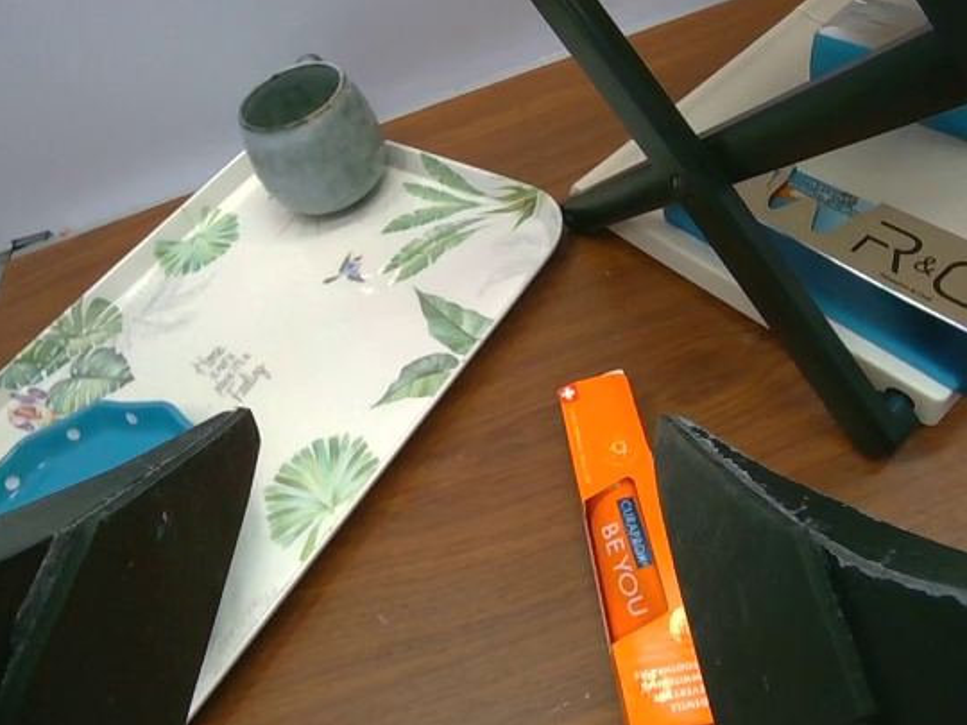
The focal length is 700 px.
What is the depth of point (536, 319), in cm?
42.9
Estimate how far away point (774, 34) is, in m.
0.494
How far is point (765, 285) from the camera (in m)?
0.311
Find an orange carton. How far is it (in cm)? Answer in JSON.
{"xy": [645, 616], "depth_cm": 28.8}
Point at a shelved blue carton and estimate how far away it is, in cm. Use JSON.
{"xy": [939, 301], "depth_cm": 29.8}
